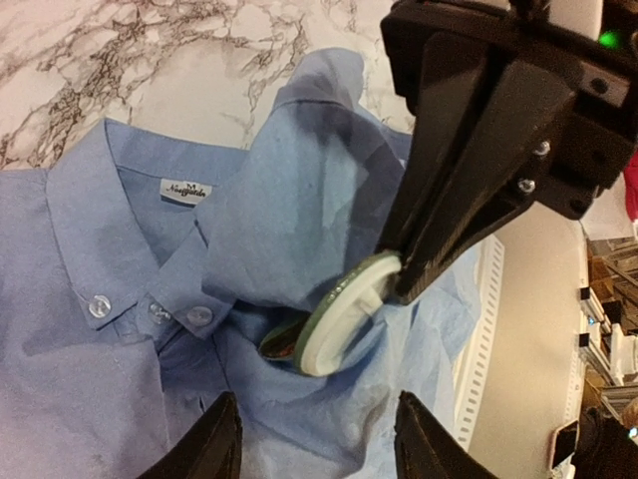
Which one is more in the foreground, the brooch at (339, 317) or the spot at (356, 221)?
brooch at (339, 317)
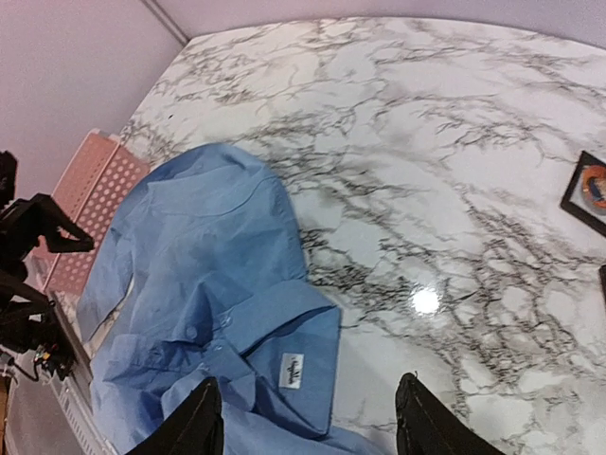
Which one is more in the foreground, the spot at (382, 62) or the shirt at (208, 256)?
shirt at (208, 256)
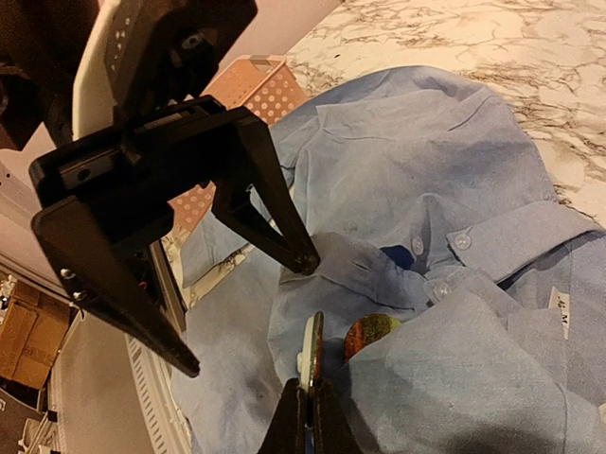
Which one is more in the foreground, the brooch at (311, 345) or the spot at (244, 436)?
spot at (244, 436)
